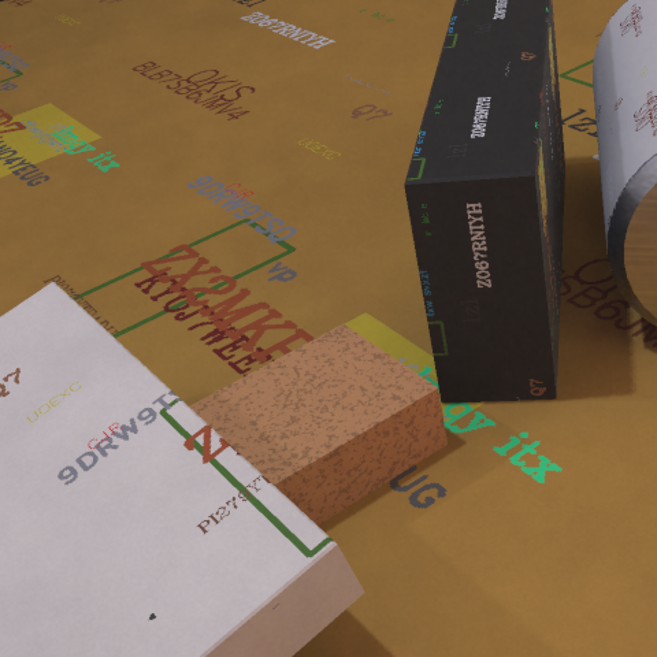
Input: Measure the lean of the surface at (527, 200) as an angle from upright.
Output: 0°
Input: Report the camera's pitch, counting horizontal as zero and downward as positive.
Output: 33°
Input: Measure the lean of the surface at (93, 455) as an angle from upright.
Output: 79°
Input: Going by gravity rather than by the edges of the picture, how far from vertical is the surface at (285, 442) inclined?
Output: 90°
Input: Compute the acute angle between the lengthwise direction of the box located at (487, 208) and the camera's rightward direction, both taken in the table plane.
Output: 79°
